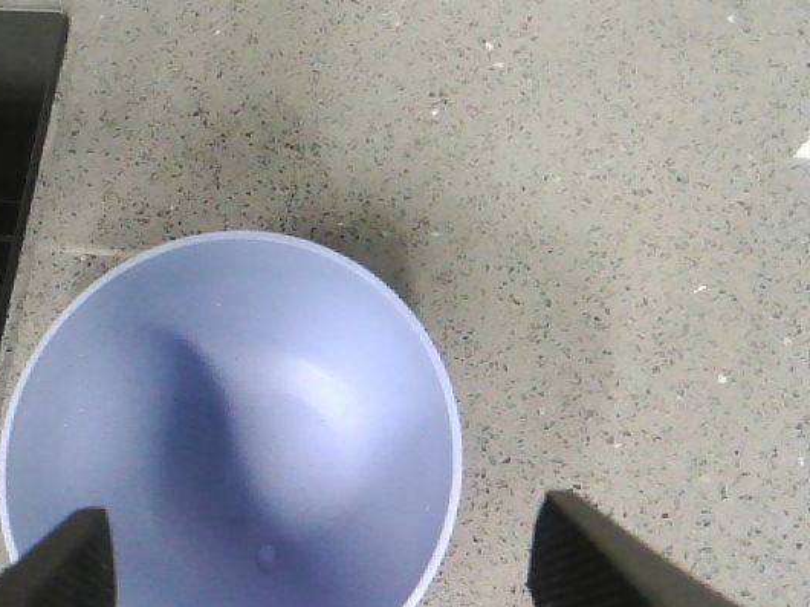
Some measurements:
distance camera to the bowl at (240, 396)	30.6 centimeters.
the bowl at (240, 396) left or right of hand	Left.
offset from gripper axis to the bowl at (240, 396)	3.3 centimeters left / 5.4 centimeters down.
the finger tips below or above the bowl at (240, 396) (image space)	Below.
